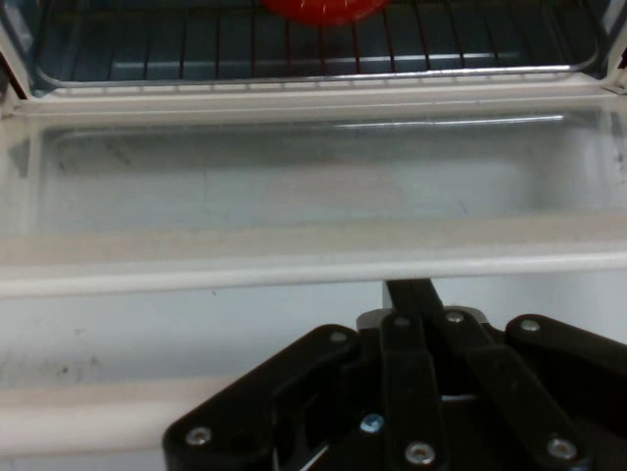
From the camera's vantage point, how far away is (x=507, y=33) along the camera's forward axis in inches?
17.84

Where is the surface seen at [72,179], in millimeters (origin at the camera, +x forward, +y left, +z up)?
(414, 167, 39)

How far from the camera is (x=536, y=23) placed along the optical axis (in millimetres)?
453

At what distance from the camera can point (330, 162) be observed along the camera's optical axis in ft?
1.381

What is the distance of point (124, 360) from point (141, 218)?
0.324ft

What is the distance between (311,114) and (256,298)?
13.7 centimetres

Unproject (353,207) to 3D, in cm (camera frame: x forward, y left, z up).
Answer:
(40.0, -2.6, 1.9)

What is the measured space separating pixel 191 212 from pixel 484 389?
0.311m

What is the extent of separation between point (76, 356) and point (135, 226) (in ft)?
0.301

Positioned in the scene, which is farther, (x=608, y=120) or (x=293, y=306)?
(x=608, y=120)

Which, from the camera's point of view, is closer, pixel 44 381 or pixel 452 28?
pixel 44 381

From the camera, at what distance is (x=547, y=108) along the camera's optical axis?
42.8cm

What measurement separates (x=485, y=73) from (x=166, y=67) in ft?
0.760

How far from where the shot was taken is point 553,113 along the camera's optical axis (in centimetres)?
43.8

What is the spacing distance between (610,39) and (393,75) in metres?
0.146

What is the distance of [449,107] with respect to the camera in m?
0.412

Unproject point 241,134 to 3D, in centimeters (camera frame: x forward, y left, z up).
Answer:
(43.6, 5.3, 7.3)

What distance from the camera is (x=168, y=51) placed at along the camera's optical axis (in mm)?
455

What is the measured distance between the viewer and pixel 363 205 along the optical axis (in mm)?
401

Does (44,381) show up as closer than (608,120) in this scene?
Yes

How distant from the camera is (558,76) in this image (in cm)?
40.1
